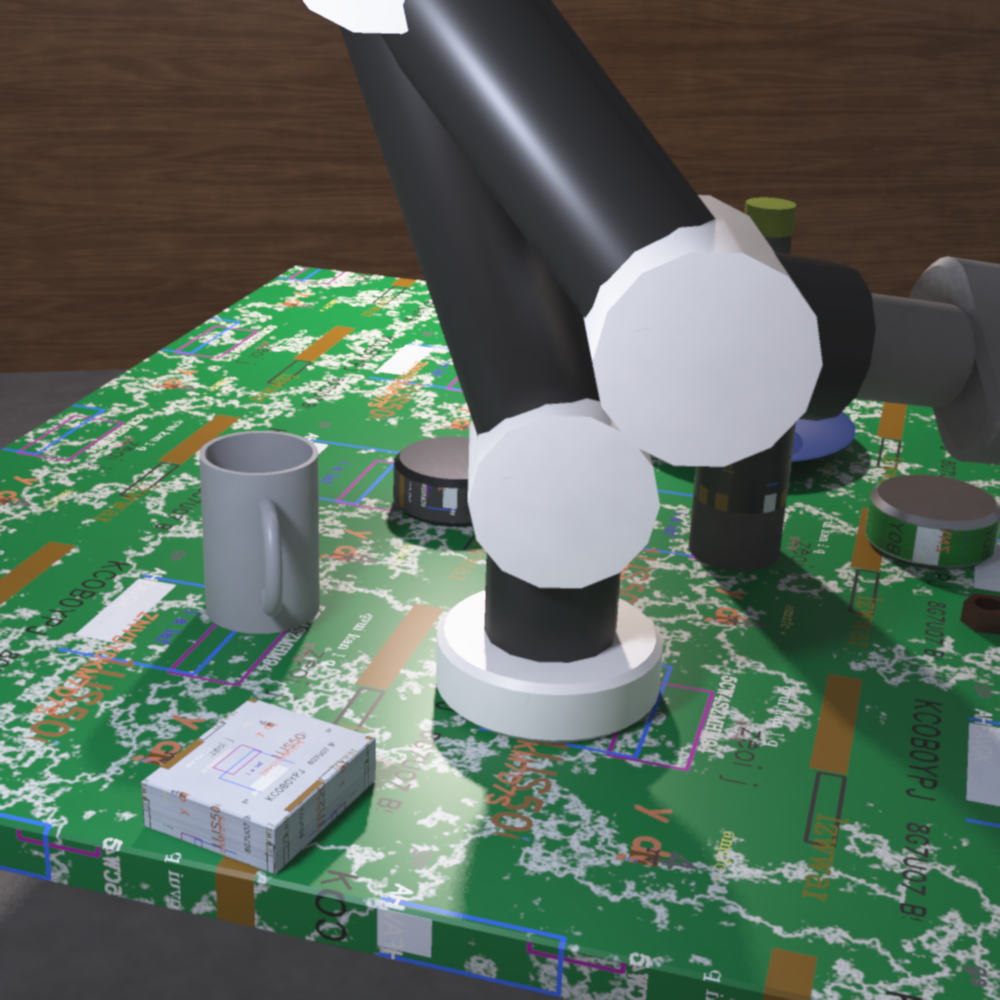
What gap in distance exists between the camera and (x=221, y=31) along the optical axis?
337.8 centimetres

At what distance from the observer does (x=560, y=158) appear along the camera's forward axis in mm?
665

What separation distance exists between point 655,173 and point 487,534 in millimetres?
204

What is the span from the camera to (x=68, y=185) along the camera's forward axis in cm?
344.0

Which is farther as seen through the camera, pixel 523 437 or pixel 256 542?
pixel 256 542

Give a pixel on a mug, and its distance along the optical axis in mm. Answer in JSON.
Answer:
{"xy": [260, 531], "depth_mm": 890}

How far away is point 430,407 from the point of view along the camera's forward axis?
1269 mm

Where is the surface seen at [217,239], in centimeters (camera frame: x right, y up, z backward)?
(-63.4, 58.5, -355.5)

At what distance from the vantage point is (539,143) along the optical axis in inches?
26.26

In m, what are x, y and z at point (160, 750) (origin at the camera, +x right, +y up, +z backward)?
(-0.172, -0.127, -0.801)

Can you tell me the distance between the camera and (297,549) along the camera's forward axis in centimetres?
90.6

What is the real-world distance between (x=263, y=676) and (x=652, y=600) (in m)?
0.248

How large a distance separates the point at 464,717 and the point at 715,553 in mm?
254

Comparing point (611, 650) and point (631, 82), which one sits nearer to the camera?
point (611, 650)

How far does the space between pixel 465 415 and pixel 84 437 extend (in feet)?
0.961

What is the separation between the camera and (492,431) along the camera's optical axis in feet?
2.564

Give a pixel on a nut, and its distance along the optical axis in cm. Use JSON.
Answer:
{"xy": [982, 613], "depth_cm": 94.5}

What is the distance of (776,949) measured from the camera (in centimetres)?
67.8

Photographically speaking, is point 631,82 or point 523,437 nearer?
point 523,437
